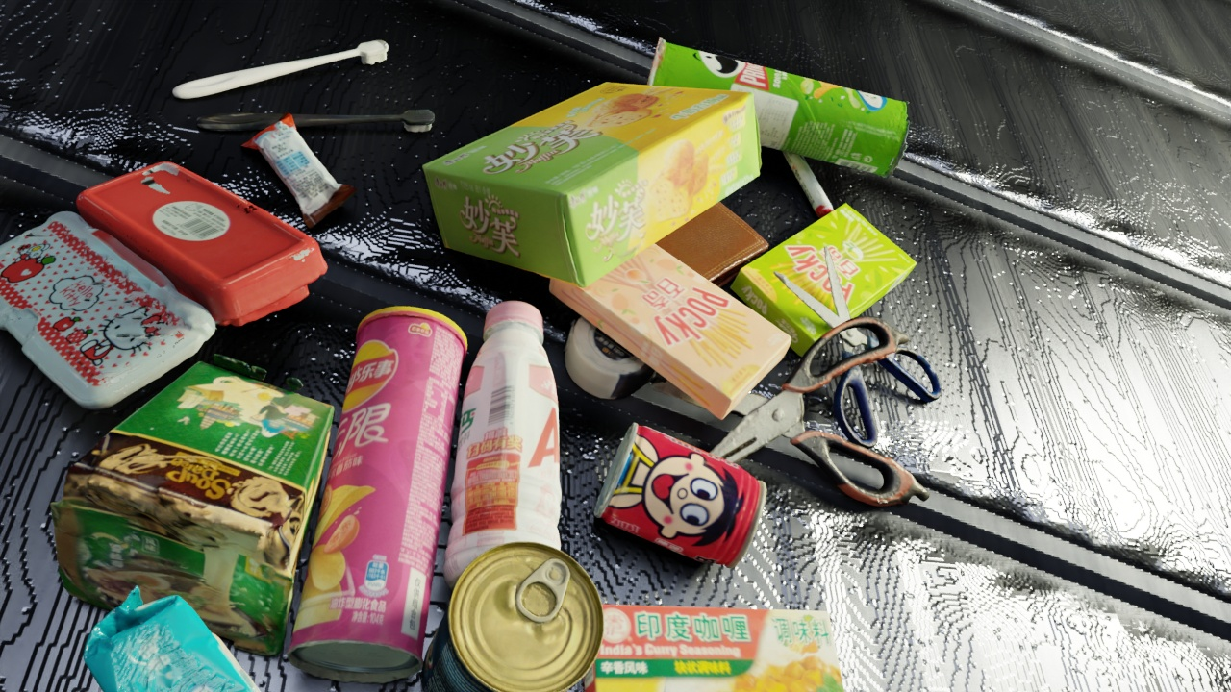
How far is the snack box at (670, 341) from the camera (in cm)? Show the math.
Opposite edges: (552, 279), (729, 412)
True size across the view ≈ 15.8 cm
Size in the image = √((729 − 552)² + (412 − 279)²) = 221 px
Focal length ≈ 880 px
Depth = focal length × true size / size in the image = 880 × 15.8 / 221 = 62.9 cm
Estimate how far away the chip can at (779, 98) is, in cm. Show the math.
Opposite edges: (649, 77), (906, 143)
True size across the view ≈ 24.3 cm
Size in the image = √((906 − 649)² + (143 − 77)²) = 265 px
Depth = focal length × true size / size in the image = 880 × 24.3 / 265 = 80.7 cm
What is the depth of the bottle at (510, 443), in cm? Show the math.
Opposite edges: (526, 303), (450, 587)
True size across the view ≈ 18.5 cm
Size in the image = √((526 − 450)² + (587 − 303)²) = 294 px
Depth = focal length × true size / size in the image = 880 × 18.5 / 294 = 55.4 cm
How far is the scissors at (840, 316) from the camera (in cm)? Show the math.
Opposite edges: (822, 249), (933, 401)
True size across the view ≈ 14.8 cm
Size in the image = √((933 − 822)² + (401 − 249)²) = 188 px
Depth = focal length × true size / size in the image = 880 × 14.8 / 188 = 69.3 cm
